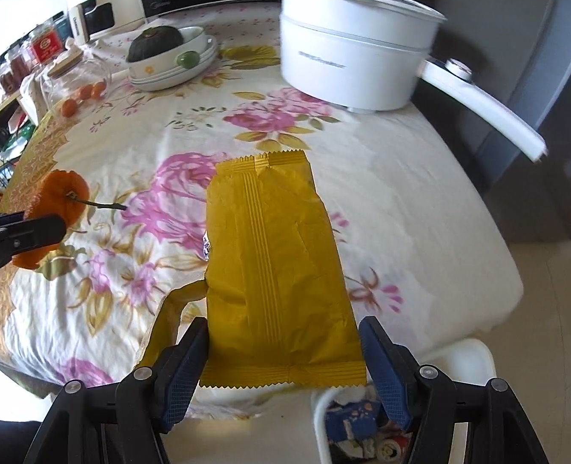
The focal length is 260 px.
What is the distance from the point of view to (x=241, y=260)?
0.349 feet

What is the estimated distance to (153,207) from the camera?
0.247m

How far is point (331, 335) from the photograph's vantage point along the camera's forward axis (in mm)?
99

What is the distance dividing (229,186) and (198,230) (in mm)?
119

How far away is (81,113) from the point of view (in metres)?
0.363

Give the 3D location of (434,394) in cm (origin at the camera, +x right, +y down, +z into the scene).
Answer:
(4.4, 4.7, 5.7)

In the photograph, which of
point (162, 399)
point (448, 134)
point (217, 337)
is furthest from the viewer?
point (448, 134)

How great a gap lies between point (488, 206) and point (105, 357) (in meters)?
0.610

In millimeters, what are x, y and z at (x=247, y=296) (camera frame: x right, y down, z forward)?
(-15, 25, 100)

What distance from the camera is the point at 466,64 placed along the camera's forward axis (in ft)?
1.087

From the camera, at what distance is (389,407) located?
0.222ft

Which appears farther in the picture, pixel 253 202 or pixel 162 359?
pixel 253 202

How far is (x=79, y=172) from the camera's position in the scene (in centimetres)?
28.1

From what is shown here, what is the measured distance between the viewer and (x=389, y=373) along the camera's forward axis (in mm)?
74

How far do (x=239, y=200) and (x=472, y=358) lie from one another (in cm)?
31.4

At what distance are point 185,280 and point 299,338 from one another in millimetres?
141

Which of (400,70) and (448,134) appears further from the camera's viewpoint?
(448,134)

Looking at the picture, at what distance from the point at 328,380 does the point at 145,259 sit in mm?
198

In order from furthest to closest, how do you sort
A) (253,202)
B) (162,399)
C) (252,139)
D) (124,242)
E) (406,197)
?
(252,139), (406,197), (124,242), (253,202), (162,399)

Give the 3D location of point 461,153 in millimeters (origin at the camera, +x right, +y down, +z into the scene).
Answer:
(342, -161, 415)

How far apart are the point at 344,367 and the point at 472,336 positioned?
241 mm

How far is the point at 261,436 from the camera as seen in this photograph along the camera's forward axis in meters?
0.375

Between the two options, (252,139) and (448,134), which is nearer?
(252,139)
